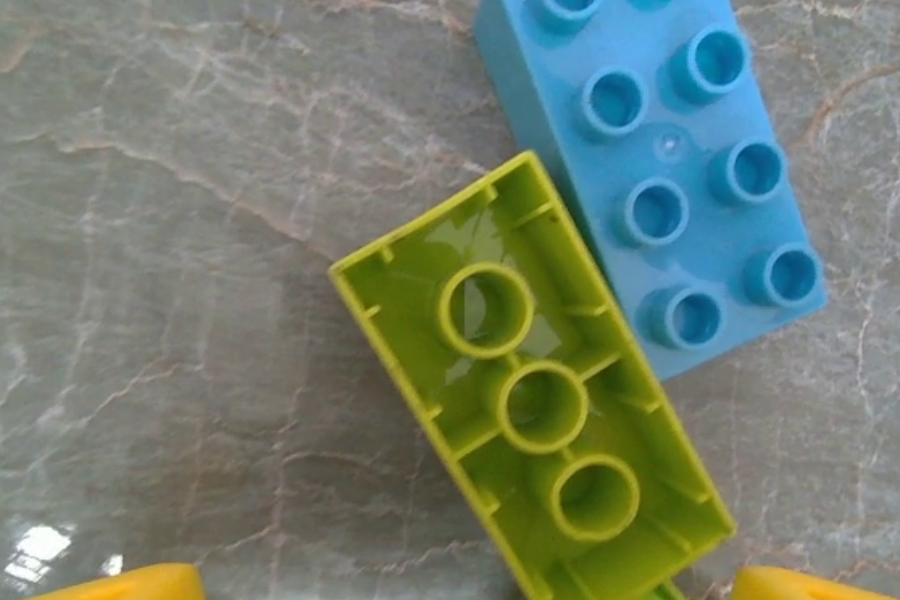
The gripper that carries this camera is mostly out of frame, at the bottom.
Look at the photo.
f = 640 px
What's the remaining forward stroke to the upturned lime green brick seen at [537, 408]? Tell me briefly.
0.7 inches or so.
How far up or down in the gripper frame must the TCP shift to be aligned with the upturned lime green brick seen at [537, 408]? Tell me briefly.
It's 0.8 inches up in the gripper's frame.
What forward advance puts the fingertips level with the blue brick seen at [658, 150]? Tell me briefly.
Still 1.0 inches.
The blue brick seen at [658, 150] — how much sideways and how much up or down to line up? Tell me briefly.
Shift 1.1 inches to the right and 2.3 inches up.
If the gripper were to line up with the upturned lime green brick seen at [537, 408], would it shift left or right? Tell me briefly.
The upturned lime green brick seen at [537, 408]? right.
